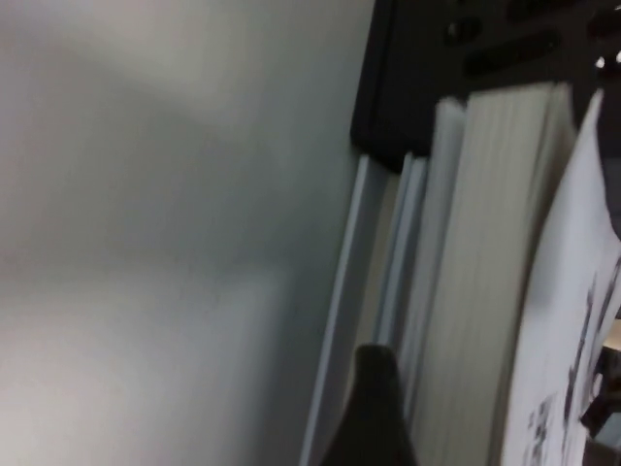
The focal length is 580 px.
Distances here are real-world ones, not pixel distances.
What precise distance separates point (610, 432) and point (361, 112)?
0.785 ft

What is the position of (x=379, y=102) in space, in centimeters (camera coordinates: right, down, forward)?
(2.5, -4.7, 19.9)

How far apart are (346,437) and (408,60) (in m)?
0.148

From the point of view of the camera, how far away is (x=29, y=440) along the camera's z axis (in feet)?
0.397

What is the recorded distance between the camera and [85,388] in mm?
131

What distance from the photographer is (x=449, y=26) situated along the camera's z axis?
0.626 feet

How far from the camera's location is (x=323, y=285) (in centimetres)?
20.6

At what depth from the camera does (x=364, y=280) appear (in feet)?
0.694

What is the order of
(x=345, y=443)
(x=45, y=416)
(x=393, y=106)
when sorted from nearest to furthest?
(x=345, y=443) → (x=45, y=416) → (x=393, y=106)

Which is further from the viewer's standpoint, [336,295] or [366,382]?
[336,295]

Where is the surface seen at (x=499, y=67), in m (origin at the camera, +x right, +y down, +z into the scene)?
(0.059, -0.053, 0.181)

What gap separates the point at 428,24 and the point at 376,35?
1.8cm

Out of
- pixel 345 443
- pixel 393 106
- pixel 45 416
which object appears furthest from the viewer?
pixel 393 106

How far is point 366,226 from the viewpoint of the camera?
0.685ft

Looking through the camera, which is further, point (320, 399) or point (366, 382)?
point (320, 399)

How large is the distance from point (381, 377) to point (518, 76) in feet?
0.387

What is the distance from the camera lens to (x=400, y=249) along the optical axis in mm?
189

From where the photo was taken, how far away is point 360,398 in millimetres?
90

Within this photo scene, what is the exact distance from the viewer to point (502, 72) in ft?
0.587

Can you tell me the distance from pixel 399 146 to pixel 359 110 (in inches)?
0.79

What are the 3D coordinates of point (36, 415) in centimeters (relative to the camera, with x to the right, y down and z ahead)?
(-5.6, 3.6, 12.2)

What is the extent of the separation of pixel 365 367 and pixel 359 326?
0.113 meters
